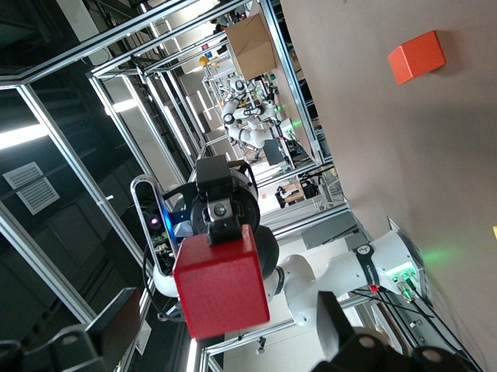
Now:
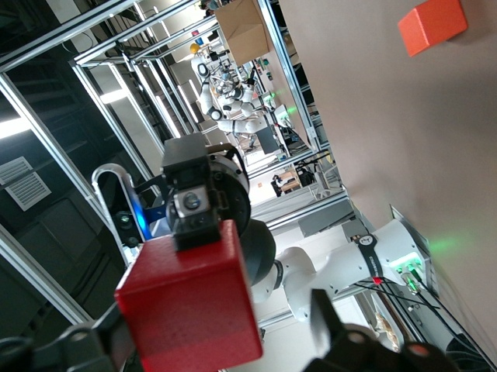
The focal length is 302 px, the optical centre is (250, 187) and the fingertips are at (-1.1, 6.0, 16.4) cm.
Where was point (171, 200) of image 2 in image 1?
[200, 207]
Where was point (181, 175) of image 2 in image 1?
[211, 189]
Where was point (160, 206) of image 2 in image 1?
[182, 211]
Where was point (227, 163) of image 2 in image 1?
[241, 176]
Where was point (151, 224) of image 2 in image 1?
[174, 226]
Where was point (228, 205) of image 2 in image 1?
[244, 213]
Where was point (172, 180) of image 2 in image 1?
[205, 193]
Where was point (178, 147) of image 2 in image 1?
[208, 167]
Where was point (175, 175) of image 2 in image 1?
[206, 189]
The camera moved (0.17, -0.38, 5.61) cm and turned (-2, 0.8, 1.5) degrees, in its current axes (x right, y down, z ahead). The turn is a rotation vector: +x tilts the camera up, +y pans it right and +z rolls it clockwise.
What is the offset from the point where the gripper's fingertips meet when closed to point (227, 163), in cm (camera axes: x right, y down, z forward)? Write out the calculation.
Same point in image 1: (241, 176)
Lens distortion: small
With the camera's turn undone = (241, 176) rotated by (2, -0.8, -1.5) degrees = (236, 166)
Disparity in x = 236 - 227 = 9 px, too small to triangulate
Depth ~ 29.5 cm
Right of the camera = (x - centre x) * depth / focal length = (227 - 250) * 29.5 / 302 = -2.2 cm
Down from the camera = (y - centre y) * depth / focal length = (163 - 187) * 29.5 / 302 = -2.3 cm
From the fingertips = (right, down, depth) - fingertips = (-2.2, -2.3, 29.5) - (-1.1, 6.0, 16.4) = (-1.1, -8.3, 13.1) cm
If I closed now, would that point be between the fingertips? no
